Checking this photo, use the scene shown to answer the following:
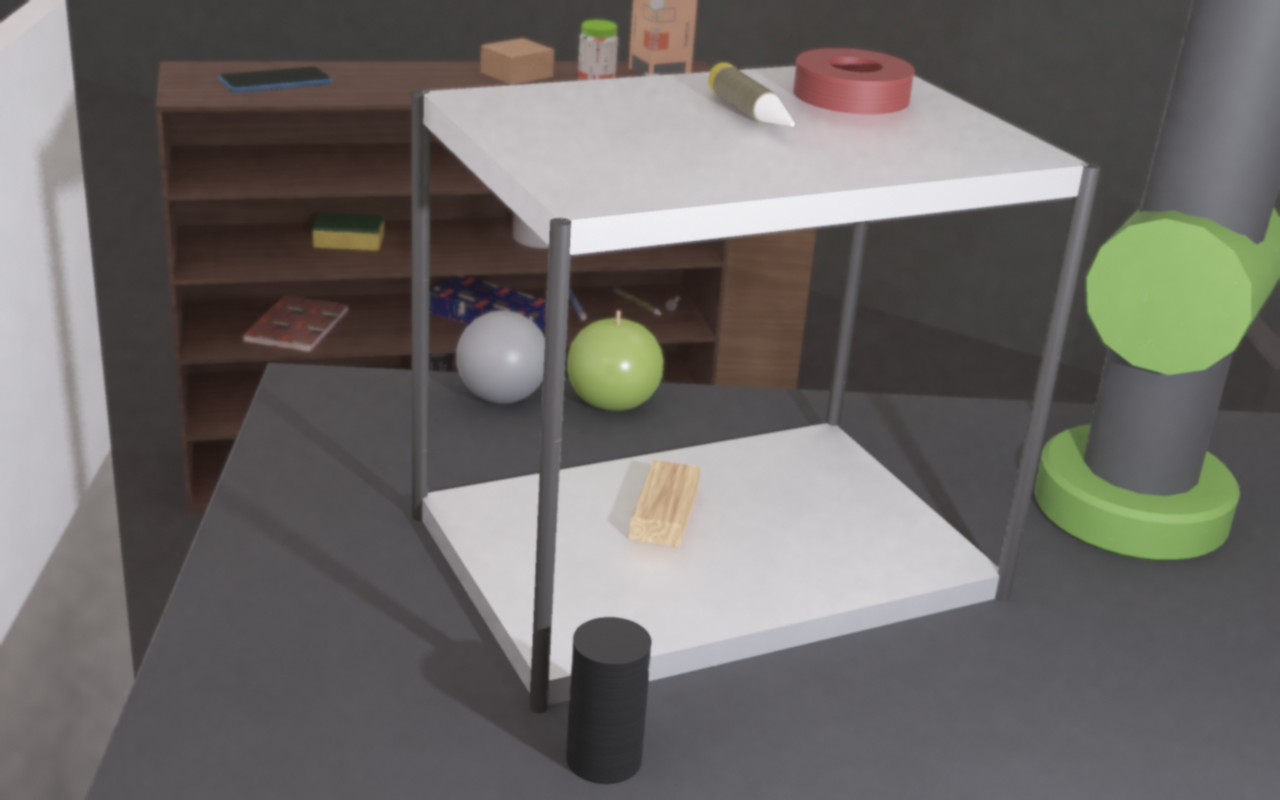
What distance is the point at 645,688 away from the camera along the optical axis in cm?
78.6

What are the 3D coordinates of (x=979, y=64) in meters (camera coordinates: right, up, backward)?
(0.693, 0.685, -3.239)

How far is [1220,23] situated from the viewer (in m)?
0.897

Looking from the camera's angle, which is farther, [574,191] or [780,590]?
[780,590]

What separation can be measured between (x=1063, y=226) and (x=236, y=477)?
2.540m

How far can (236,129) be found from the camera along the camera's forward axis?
8.504 ft

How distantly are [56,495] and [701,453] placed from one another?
17.70 inches

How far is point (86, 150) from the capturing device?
4150mm

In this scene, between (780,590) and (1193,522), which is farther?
(1193,522)

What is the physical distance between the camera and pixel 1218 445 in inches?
46.04

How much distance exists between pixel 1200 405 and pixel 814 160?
342 mm

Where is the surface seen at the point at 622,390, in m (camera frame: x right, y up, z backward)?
(-0.012, 0.007, -1.122)

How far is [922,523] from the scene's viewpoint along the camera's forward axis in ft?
3.320

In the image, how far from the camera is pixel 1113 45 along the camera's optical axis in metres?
3.084

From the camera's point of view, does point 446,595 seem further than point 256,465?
No

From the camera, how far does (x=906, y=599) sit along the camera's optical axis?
0.937 metres

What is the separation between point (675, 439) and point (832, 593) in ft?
0.738
